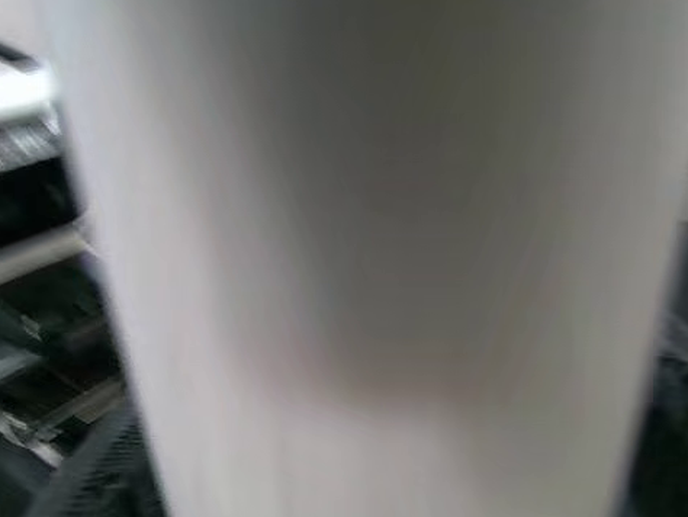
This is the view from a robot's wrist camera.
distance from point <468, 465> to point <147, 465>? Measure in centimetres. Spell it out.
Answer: three centimetres
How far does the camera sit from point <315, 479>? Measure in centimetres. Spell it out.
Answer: five centimetres
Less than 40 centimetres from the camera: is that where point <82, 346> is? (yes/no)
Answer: yes
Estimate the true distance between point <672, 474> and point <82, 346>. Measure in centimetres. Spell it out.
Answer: fourteen centimetres
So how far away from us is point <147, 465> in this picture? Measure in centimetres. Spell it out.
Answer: six centimetres
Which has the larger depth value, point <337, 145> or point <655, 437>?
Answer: point <655, 437>
